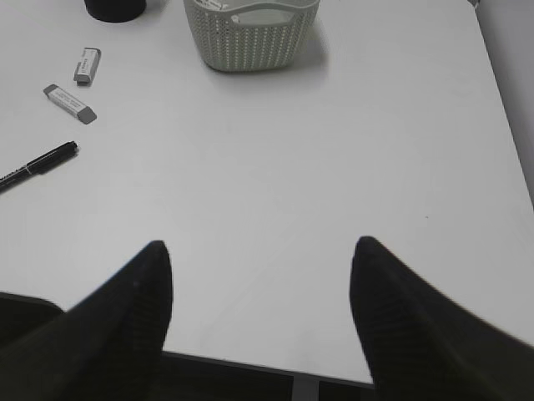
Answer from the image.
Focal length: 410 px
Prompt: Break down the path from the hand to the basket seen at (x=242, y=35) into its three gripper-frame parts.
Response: 17 millimeters to the left, 37 millimeters up and 370 millimeters forward

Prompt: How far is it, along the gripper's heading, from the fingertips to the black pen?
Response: around 284 millimeters

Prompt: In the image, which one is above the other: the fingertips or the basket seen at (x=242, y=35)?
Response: the basket seen at (x=242, y=35)

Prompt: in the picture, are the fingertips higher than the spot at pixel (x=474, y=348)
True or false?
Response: true

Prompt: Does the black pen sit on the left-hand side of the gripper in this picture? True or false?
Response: true

